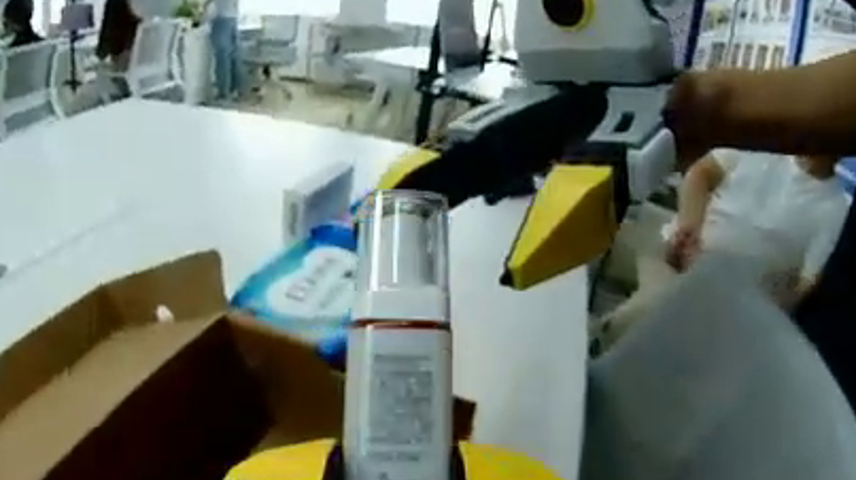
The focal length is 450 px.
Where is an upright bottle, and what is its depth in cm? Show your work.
Pixel: (398, 402)
Endpoints: (345, 405), (451, 405)
Apparent size = 451 − 345 = 106 px
Physical size ≈ 2.6 cm
Depth = focal length × physical size ÷ apparent size = 450 × 2.6 ÷ 106 = 11.0 cm
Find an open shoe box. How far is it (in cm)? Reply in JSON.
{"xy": [56, 466], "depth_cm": 13.6}
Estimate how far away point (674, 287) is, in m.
0.320
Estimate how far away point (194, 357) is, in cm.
22.7
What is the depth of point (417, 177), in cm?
18.2
